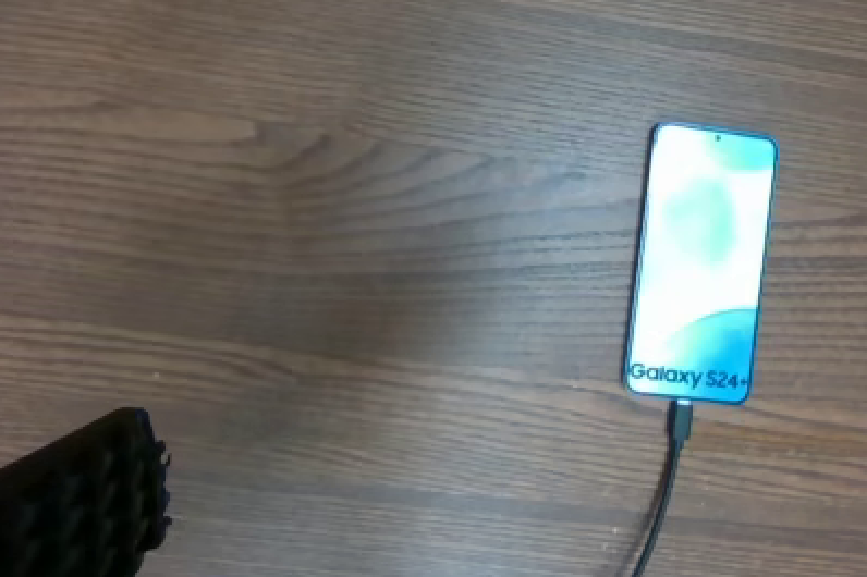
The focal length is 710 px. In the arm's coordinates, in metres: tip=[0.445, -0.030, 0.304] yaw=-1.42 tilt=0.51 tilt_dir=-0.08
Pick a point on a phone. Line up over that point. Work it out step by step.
Phone: pixel (711, 168)
Going straight down, the gripper lands at: (430, 283)
Offset right in the picture ~ 0.161 m
Offset up in the picture ~ 0.067 m
Picture right, in the arm's axes = (cos(yaw), sin(yaw)) = (cos(-1.42), sin(-1.42)) = (0.150, -0.989)
Picture up, in the arm's axes = (-sin(yaw), cos(yaw)) = (0.989, 0.150)
Move = offset right * picture right + offset up * picture up = 0.161 * (0.150, -0.989) + 0.067 * (0.989, 0.150) = (0.090, -0.149) m
Goal = tip + move = (0.445, -0.030) + (0.090, -0.149) = (0.535, -0.179) m
Length of the move = sqrt(0.090**2 + (-0.149)**2) = 0.174 m
Lined up before moving (within 0.02 m)? 0.174 >= 0.02, so no
